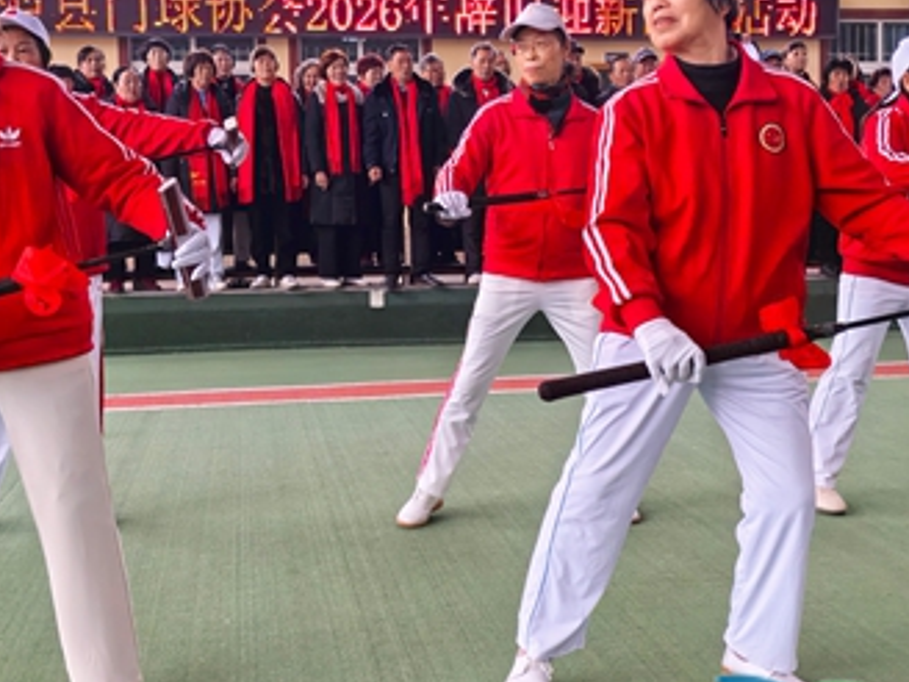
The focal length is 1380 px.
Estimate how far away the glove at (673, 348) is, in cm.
258.0
